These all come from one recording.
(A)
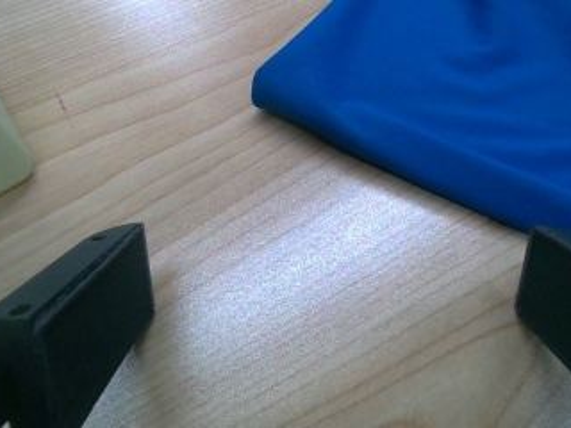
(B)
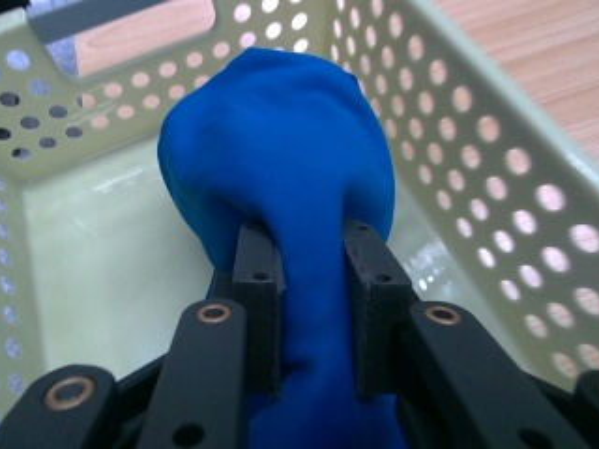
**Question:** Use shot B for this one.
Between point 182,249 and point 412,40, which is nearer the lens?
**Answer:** Point 412,40.

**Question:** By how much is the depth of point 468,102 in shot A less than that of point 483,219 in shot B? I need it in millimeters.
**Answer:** 36 mm.

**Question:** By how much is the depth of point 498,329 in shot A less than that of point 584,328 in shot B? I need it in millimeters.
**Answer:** 41 mm.

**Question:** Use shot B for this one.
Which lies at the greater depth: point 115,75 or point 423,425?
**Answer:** Point 115,75.

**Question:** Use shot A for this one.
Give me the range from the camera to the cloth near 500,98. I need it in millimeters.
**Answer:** Approx. 127 mm.

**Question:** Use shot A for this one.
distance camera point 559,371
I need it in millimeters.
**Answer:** Approx. 89 mm.

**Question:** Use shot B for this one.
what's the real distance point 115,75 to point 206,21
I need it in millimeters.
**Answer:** Approx. 110 mm.

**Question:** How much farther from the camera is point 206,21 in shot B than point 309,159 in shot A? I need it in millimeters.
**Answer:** 158 mm.

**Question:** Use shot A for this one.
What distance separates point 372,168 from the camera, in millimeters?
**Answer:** Approx. 118 mm.

